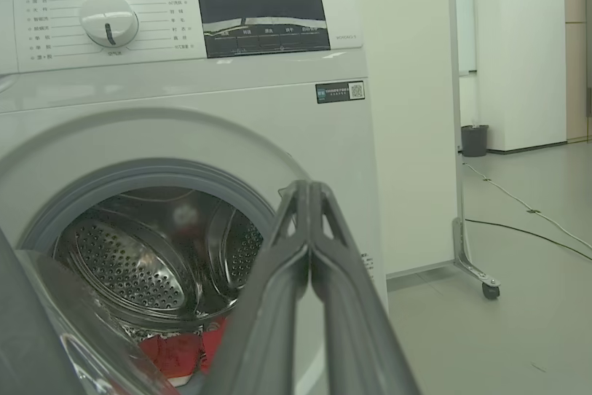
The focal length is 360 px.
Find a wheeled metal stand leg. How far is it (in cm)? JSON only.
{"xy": [462, 258], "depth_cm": 117.2}
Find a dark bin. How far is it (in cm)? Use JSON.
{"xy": [471, 133], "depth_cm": 278.6}
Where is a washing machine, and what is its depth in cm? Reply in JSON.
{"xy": [135, 101], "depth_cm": 35.6}
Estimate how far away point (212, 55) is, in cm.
37.8
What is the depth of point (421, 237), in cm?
113.3
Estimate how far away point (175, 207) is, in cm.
68.9
